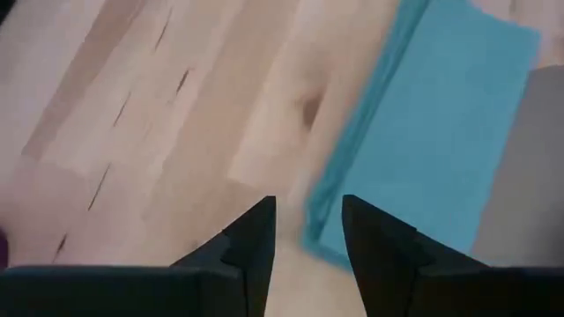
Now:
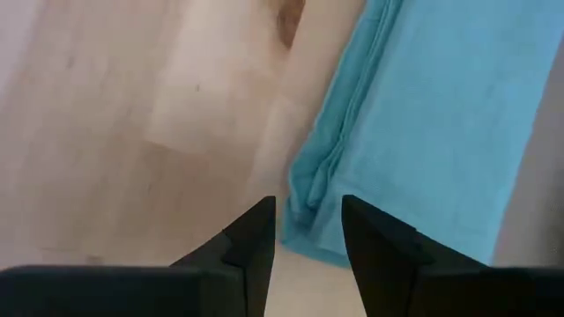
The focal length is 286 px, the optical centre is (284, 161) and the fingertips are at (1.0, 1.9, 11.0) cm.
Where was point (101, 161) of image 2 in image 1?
[204, 190]
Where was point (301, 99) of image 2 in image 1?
[317, 158]
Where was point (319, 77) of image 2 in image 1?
[328, 144]
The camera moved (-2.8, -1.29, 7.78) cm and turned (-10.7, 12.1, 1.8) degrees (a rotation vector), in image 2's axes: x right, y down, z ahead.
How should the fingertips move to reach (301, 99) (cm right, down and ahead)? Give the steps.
Match in image 1: (317, 158)
Lens distortion: small
Corrected for the turn = (317, 158) rotated by (10.7, -12.1, -1.8) degrees = (255, 104)
Disparity in x = 255 - 301 = -46 px
Pixels from centre = 255 - 284 = -29 px
Depth = (focal length × move right - pixels from centre × move ahead) / disparity = (286 × (-2.8) - (-29) × 7.78) / (-46) = (-800.8 - (-225.62)) / (-46) = -575.18 / (-46) = 12.5 cm
Right of the camera = (x - centre x) × depth / focal length = (301 - 284) × 12.5 / 286 = 0.7 cm
Down from the camera = (y - centre y) × depth / focal length = (99 - 161) × 12.5 / 286 = -2.7 cm
From the fingertips = (right, down, depth) - fingertips = (0.7, -2.7, 12.5) - (1.0, 1.9, 11.0) = (-0.3, -4.6, 1.5) cm
Would the fingertips close on that exact spot? no
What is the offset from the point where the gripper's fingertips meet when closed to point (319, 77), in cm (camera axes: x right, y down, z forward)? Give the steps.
Match in image 1: (328, 144)
Lens distortion: small
Corrected for the turn = (328, 144) rotated by (10.7, -12.1, -1.8) degrees = (266, 89)
Disparity in x = 266 - 319 = -53 px
Pixels from centre = 266 - 284 = -18 px
Depth = (focal length × move right - pixels from centre × move ahead) / disparity = (286 × (-2.8) - (-18) × 7.78) / (-53) = (-800.8 - (-140.04)) / (-53) = -660.76 / (-53) = 12.5 cm
Right of the camera = (x - centre x) × depth / focal length = (319 - 284) × 12.5 / 286 = 1.5 cm
Down from the camera = (y - centre y) × depth / focal length = (77 - 161) × 12.5 / 286 = -3.7 cm
From the fingertips = (right, down, depth) - fingertips = (1.5, -3.7, 12.5) - (1.0, 1.9, 11.0) = (0.5, -5.6, 1.5) cm
Would the fingertips close on that exact spot? no
